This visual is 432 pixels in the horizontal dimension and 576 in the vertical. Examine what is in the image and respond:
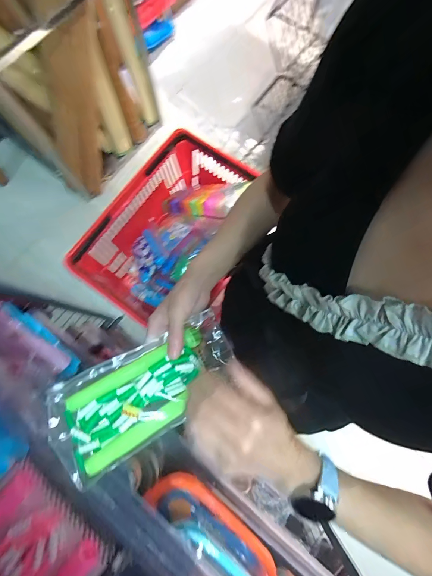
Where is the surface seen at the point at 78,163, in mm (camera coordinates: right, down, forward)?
(-655, -591, 1382)

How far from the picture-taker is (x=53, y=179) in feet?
4.588

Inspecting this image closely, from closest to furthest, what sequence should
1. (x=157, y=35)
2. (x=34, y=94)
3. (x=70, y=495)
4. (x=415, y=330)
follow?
(x=415, y=330) → (x=70, y=495) → (x=34, y=94) → (x=157, y=35)

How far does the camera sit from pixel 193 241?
0.703 m

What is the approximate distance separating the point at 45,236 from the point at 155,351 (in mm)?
1437

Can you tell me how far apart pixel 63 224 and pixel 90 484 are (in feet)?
4.776

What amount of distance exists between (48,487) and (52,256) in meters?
1.526

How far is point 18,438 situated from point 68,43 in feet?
3.853

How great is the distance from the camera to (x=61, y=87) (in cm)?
109.3

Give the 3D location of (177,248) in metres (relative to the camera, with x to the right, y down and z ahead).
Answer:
(-0.096, -0.098, 0.721)

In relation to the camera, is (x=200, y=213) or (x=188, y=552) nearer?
(x=188, y=552)

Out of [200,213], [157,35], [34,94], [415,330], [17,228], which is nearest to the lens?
[415,330]

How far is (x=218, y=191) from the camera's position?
0.757m

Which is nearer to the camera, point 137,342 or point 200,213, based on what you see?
point 200,213

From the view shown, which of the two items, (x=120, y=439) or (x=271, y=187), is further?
(x=271, y=187)

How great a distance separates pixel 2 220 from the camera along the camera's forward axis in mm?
1371

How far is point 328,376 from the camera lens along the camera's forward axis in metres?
0.338

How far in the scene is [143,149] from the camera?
1.532 metres

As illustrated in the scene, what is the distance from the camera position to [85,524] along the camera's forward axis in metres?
0.326

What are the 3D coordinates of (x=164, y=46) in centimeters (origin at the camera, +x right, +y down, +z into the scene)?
(-29.4, -138.4, 167.0)

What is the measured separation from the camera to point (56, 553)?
12.02 inches

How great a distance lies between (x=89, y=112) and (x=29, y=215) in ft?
1.849

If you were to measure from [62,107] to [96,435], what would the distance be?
130.8cm
